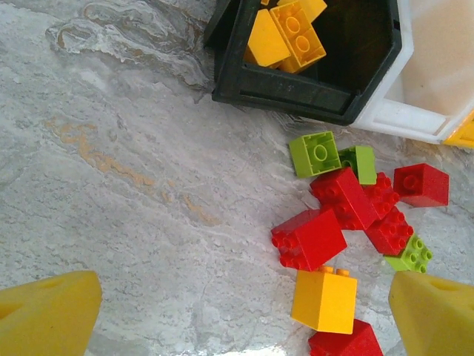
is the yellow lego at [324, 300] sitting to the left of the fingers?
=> no
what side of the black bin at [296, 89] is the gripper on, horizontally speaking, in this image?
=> left
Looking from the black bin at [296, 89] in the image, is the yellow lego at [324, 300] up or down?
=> down
